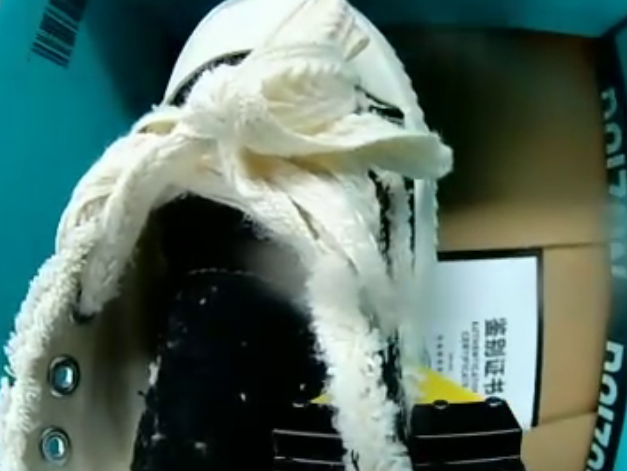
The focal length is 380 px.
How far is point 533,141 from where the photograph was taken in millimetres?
183

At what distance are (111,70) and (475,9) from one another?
19.0cm

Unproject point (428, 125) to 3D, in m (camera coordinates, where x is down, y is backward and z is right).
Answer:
(-0.062, -0.195, 0.062)

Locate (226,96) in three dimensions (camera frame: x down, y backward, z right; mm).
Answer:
(-28, -74, -19)

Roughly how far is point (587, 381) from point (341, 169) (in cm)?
21.2

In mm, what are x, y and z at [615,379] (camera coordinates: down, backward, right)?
(88, -154, 170)

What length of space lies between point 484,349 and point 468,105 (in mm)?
140

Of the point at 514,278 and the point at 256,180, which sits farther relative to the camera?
the point at 514,278

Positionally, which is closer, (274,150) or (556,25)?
(274,150)

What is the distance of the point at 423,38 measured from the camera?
0.194 m

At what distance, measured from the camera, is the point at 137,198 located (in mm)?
79

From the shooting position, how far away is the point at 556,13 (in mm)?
153

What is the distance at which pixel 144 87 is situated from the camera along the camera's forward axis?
170 mm

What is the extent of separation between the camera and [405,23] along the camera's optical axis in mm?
191

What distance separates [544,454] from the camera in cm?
17.6

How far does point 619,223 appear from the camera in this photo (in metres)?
0.160

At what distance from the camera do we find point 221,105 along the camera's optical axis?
7.4 centimetres

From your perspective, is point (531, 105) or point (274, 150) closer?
point (274, 150)

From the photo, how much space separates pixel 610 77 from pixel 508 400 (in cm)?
20.9

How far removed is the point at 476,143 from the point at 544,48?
82mm
